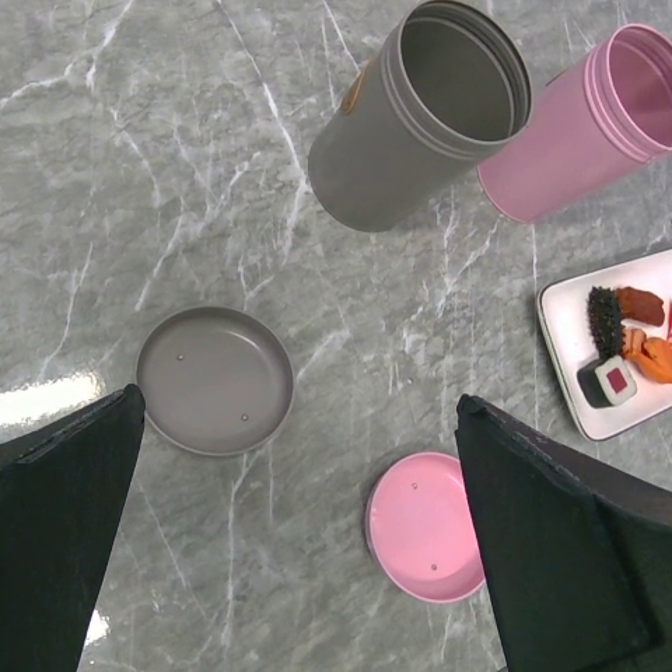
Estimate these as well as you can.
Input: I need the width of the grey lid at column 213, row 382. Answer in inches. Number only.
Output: 4.4
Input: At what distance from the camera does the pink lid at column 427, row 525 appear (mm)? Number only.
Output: 445
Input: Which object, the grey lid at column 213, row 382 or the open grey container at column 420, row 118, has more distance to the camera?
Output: grey lid
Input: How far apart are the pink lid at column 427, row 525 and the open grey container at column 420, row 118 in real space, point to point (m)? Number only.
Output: 0.308
